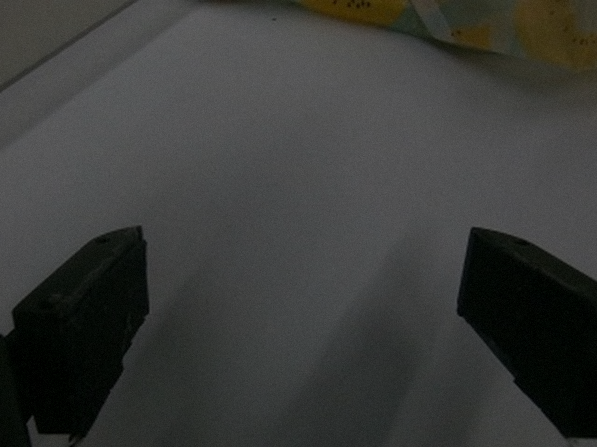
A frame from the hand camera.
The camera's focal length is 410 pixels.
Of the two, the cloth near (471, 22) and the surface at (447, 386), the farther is the cloth near (471, 22).
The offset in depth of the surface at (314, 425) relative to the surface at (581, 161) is -1.9 inches.
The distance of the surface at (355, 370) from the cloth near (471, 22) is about 5.1 inches.
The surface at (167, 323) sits 4.4 inches from the camera.
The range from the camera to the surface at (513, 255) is 3.2 inches.
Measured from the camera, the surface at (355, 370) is 4.5 inches away.
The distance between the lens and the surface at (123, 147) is 5.2 inches.
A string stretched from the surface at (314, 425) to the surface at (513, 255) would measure 2.5 inches.
